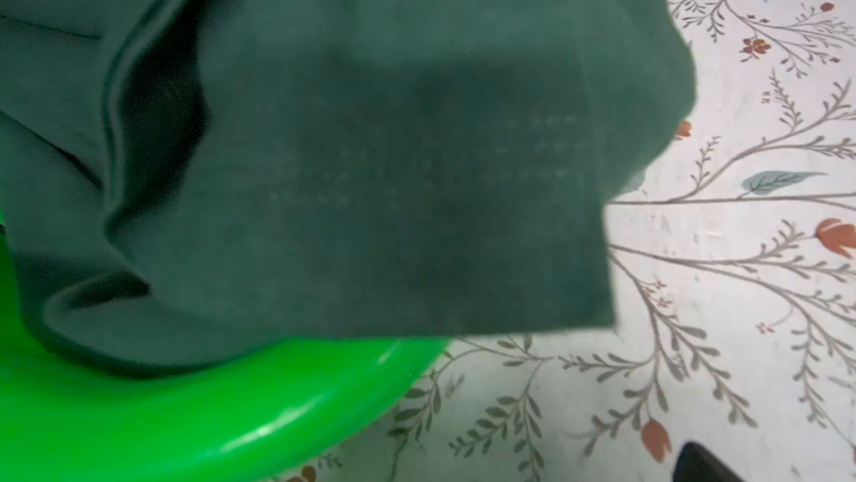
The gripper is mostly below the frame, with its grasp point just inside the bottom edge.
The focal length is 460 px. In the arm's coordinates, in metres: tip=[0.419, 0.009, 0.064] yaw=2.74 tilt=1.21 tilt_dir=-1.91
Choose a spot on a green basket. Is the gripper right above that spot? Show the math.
Green basket: pixel (0, 424)
Spot straight below the gripper: (439, 476)
Gap right in the image ≈ -0.056 m
Gap up in the image ≈ -0.002 m
Image right, in the arm's axes = (cos(yaw), sin(yaw)) = (cos(2.74), sin(2.74)) = (-0.920, 0.391)
Image up, in the arm's axes = (-sin(yaw), cos(yaw)) = (-0.391, -0.920)
Move = gap right × image right + gap up × image up = -0.056 × (-0.920, 0.391) + (-0.002) × (-0.391, -0.920) = (0.052, -0.020) m
New position = tip + move = (0.419, 0.009) + (0.052, -0.020) = (0.471, -0.011) m
Distance to move = √(0.052² + (-0.020)²) = 0.056 m
Lined up (within 0.02 m)? 0.056 ≥ 0.02, so no
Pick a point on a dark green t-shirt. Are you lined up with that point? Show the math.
Dark green t-shirt: pixel (354, 118)
Spot straight below the gripper: (439, 476)
Gap right in the image ≈ -0.001 m
Gap up in the image ≈ 0.023 m
Image right, in the arm's axes = (cos(yaw), sin(yaw)) = (cos(2.74), sin(2.74)) = (-0.920, 0.391)
Image up, in the arm's axes = (-sin(yaw), cos(yaw)) = (-0.391, -0.920)
Move = gap right × image right + gap up × image up = -0.001 × (-0.920, 0.391) + 0.023 × (-0.391, -0.920) = (-0.008, -0.022) m
New position = tip + move = (0.419, 0.009) + (-0.008, -0.022) = (0.411, -0.013) m
Distance to move = √((-0.008)² + (-0.022)²) = 0.023 m
Lined up (within 0.02 m)? 0.023 ≥ 0.02, so no
